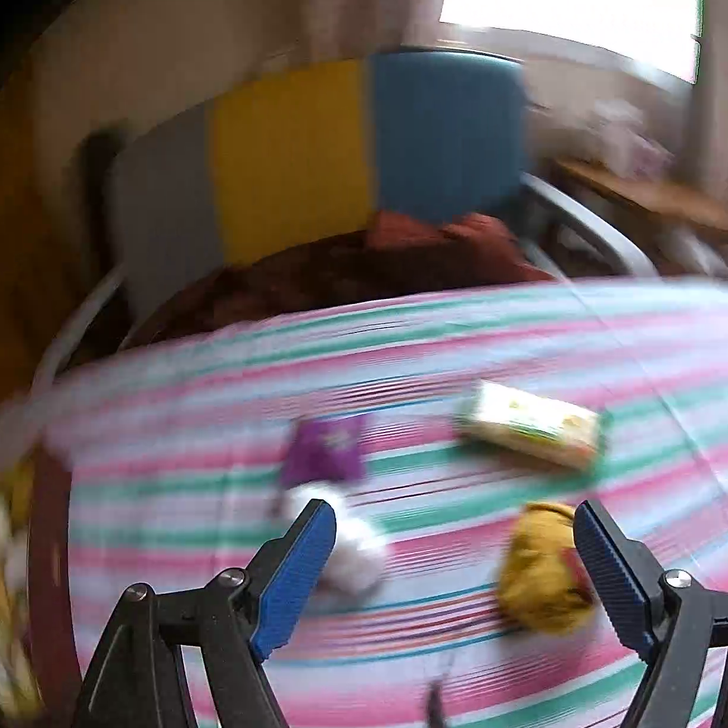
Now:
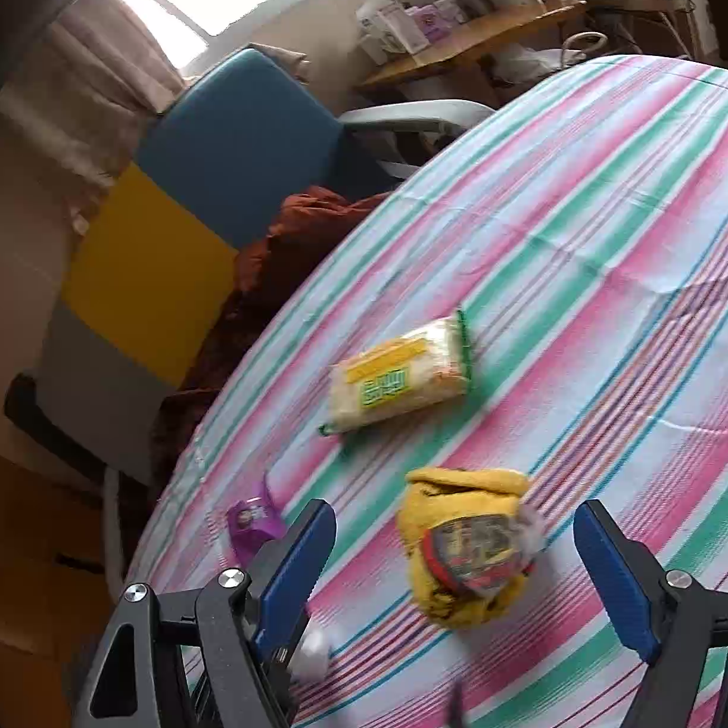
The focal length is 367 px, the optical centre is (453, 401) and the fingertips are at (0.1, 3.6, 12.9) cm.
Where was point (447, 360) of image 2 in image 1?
[589, 442]
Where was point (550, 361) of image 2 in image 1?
[644, 486]
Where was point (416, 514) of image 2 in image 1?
[557, 532]
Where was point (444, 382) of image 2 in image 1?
[580, 455]
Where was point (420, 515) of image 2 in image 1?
[556, 534]
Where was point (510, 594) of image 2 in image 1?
[575, 620]
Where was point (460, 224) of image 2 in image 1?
[615, 351]
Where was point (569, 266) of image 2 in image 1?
[676, 433]
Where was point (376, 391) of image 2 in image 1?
[529, 427]
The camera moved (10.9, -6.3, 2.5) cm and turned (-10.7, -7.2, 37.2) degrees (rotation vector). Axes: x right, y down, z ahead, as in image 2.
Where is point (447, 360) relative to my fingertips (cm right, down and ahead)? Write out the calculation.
Same point in image 1: (589, 442)
Lens distortion: small
With the camera's turn undone = (589, 442) rotated by (10.7, 7.2, -37.2) degrees = (619, 265)
Disparity in x = 619 − 447 = 172 px
Pixels from centre = 619 − 453 = 166 px
Depth = (focal length × move right − pixels from centre × move ahead) / disparity = (367 × 10.9 − 166 × 2.5) / 172 = (4000.3 − 415) / 172 = 3585.3 / 172 = 20.8 cm
Right of the camera = (x − centre x) × depth / focal length = (447 − 453) × 20.8 / 367 = -0.3 cm
Down from the camera = (y − centre y) × depth / focal length = (360 − 401) × 20.8 / 367 = -2.3 cm
Offset = (right, down, depth) − fingertips = (-0.3, -2.3, 20.8) − (0.1, 3.6, 12.9) = (-0.4, -5.9, 7.9) cm
Between the fingers? no
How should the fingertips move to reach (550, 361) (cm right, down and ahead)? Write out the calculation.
Same point in image 1: (644, 486)
Lens distortion: too large to triangulate
Depth by eye ≈ 18.8 cm
Right of the camera = (x − centre x) × depth / focal length = (550 − 453) × 18.8 / 367 = 5.0 cm
Down from the camera = (y − centre y) × depth / focal length = (361 − 401) × 18.8 / 367 = -2.0 cm
Offset = (right, down, depth) − fingertips = (5.0, -2.0, 18.8) − (0.1, 3.6, 12.9) = (4.9, -5.6, 5.9) cm
Between the fingers? no
